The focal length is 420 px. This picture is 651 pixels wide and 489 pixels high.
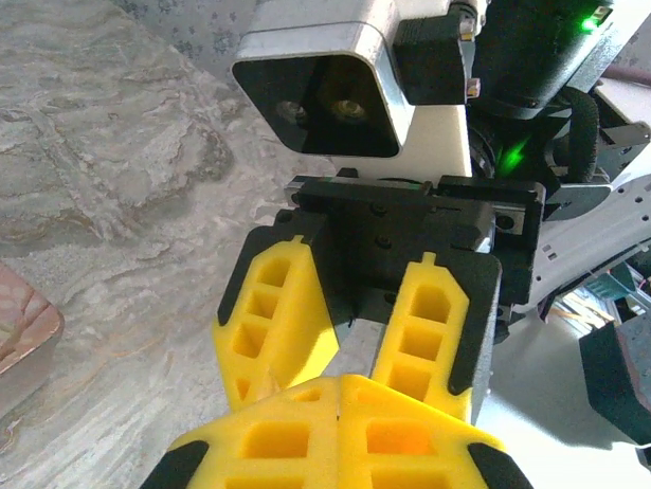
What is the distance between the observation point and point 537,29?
0.150 m

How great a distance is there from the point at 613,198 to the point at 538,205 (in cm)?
33.4

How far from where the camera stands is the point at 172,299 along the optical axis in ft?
1.365

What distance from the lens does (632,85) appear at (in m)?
0.264

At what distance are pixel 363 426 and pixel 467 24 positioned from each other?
88mm

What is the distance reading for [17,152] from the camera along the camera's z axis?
42.5 centimetres

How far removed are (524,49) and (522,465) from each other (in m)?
0.548

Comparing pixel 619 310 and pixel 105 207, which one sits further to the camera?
pixel 619 310

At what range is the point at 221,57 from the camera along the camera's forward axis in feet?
2.474

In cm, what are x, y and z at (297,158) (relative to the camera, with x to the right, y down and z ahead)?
(-4.6, -14.3, 69.0)

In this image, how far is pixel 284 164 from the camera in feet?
2.155

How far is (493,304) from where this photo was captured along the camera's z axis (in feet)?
0.371

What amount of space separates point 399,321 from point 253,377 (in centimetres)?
4.6

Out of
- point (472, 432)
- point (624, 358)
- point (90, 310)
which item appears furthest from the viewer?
point (624, 358)

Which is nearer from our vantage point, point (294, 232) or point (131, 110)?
point (294, 232)

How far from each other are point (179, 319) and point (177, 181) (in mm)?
191

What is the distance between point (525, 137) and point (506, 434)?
0.478 metres

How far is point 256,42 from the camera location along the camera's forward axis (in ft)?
0.346

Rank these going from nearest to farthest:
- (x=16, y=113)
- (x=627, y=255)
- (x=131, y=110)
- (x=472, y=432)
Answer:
(x=472, y=432) → (x=627, y=255) → (x=16, y=113) → (x=131, y=110)

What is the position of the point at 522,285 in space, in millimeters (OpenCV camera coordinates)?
(70, 14, 146)

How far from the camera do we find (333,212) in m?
0.153

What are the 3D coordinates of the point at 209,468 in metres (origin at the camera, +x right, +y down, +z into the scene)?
(-0.016, 0.031, 0.058)

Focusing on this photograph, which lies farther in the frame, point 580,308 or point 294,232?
point 580,308
